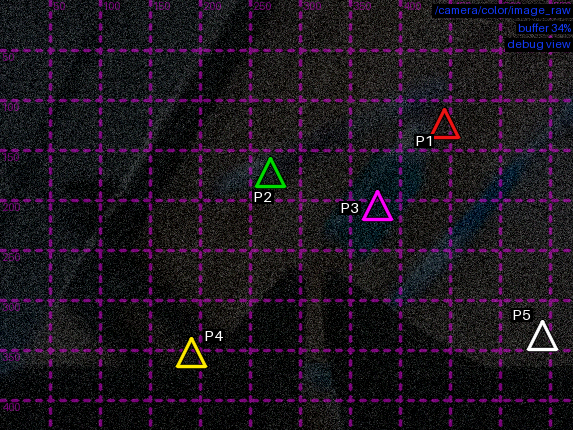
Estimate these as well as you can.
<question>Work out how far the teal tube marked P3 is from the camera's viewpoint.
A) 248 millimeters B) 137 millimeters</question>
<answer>A</answer>
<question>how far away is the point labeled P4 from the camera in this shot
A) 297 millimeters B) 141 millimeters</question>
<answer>A</answer>
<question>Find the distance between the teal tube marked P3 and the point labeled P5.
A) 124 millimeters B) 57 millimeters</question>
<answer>A</answer>
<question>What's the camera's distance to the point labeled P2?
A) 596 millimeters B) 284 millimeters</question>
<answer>B</answer>
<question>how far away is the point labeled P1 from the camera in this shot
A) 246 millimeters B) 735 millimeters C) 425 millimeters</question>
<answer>A</answer>
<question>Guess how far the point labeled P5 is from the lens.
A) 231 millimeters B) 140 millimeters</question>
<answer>A</answer>
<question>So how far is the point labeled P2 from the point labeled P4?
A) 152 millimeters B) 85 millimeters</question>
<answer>A</answer>
